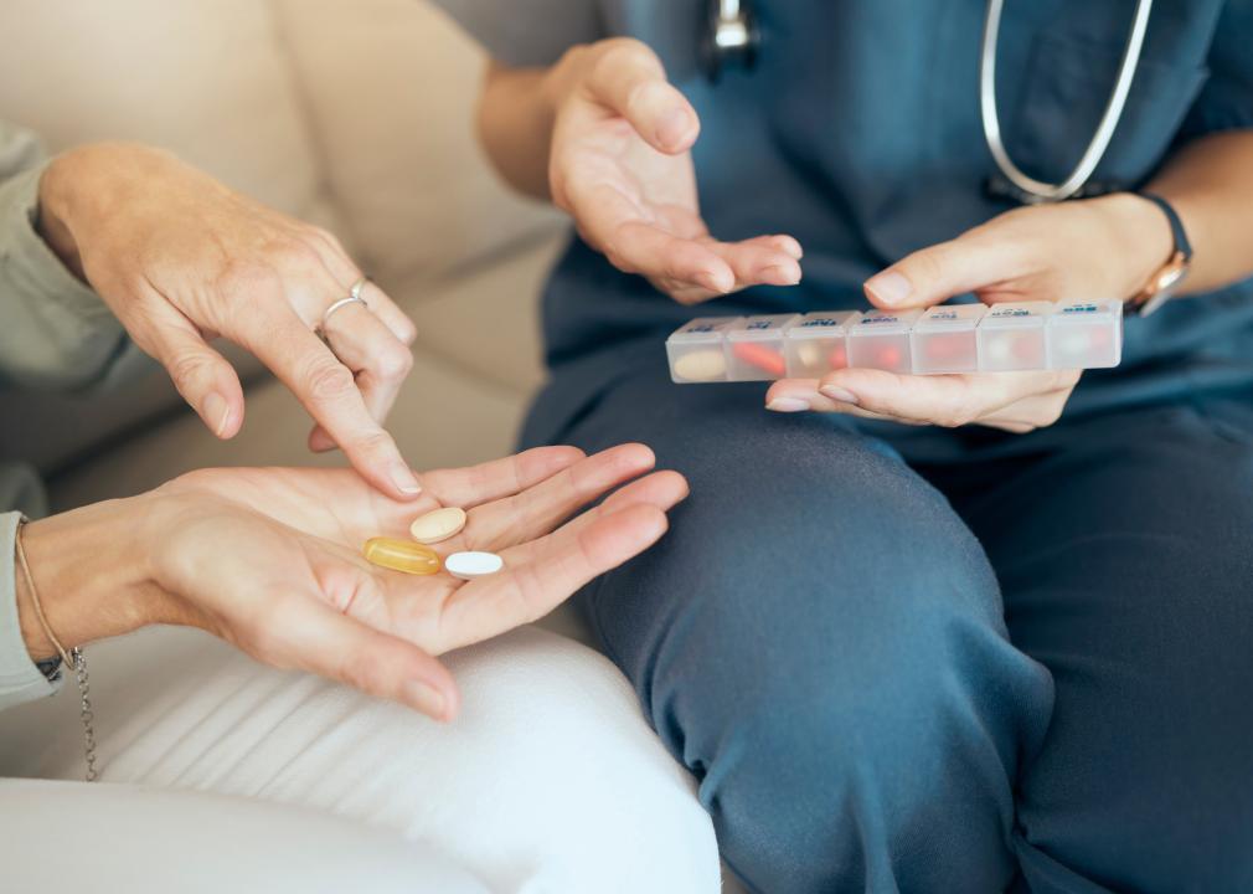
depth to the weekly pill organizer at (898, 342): 58.3 centimeters
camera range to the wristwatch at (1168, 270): 63.9 centimeters
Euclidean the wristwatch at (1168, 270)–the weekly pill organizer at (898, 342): 12.4 centimeters
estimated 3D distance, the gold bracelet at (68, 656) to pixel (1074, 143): 40.9 centimeters
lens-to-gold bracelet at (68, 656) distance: 57.1 centimeters
